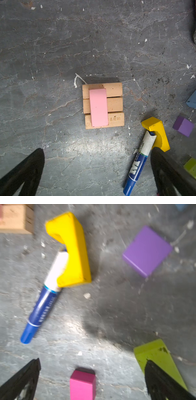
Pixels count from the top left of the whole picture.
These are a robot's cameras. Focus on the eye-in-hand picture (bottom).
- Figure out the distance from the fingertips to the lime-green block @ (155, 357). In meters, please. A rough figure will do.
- about 0.06 meters
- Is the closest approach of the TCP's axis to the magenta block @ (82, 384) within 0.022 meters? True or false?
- false
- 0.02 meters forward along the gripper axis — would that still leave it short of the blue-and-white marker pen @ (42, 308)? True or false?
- true
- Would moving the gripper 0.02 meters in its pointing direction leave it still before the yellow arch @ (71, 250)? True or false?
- true
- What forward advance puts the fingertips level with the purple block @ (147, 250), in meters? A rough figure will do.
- about 0.04 meters
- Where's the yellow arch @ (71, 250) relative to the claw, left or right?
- left
